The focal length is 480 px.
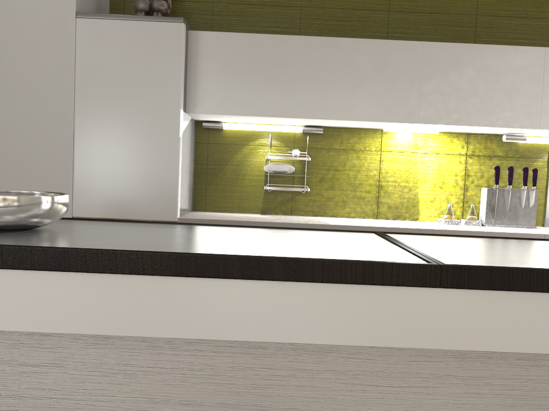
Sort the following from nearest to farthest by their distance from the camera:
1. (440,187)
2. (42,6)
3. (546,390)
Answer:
(546,390)
(42,6)
(440,187)

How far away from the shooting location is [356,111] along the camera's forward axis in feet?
8.27

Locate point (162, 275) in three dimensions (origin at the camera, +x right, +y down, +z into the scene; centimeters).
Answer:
(-25, 16, 107)

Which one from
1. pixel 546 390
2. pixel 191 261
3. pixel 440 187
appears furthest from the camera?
pixel 440 187

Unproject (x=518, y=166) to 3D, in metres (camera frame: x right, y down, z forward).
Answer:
(1.47, -0.23, 2.87)

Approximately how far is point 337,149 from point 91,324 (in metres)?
2.05

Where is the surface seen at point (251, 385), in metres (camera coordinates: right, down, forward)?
(-0.06, 0.49, 1.30)

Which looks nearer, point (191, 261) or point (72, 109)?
point (191, 261)

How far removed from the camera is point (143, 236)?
53.1 inches

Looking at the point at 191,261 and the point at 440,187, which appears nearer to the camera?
the point at 191,261

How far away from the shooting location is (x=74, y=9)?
2.35m

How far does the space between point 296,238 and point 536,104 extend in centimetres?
182

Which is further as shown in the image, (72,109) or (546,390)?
(72,109)

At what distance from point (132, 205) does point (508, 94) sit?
2050 mm

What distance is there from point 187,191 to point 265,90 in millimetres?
712

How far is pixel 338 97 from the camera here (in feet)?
8.25

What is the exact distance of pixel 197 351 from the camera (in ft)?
4.24

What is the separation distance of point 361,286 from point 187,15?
2.29m

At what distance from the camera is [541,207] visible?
2890 millimetres

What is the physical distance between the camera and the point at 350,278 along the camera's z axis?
107 centimetres

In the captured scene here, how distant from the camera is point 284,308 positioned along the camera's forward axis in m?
1.08

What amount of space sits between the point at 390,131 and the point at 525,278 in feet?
6.19

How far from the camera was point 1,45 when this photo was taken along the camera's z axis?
2.36 meters
